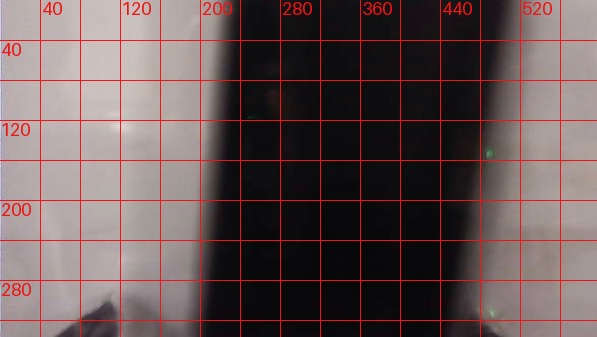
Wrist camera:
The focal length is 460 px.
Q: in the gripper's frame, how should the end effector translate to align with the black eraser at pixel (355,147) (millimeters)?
Right 14mm; up 29mm.
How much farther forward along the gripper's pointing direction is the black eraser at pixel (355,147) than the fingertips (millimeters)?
23mm.
